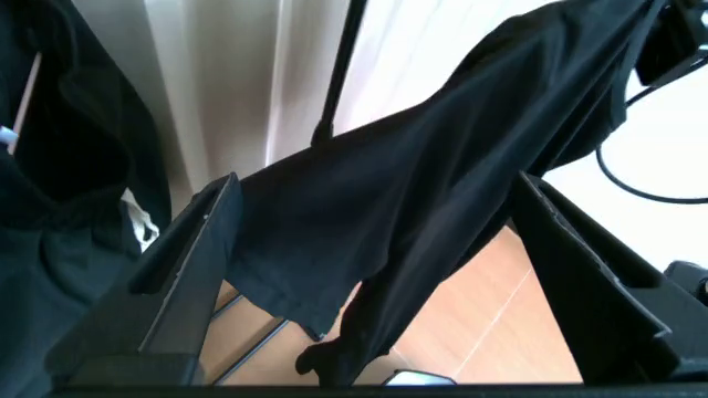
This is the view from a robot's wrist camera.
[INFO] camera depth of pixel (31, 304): 0.235 m
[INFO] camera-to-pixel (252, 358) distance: 1.119 m
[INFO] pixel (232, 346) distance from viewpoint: 1.126 m
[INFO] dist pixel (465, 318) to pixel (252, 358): 0.778 m
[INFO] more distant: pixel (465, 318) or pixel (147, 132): pixel (465, 318)
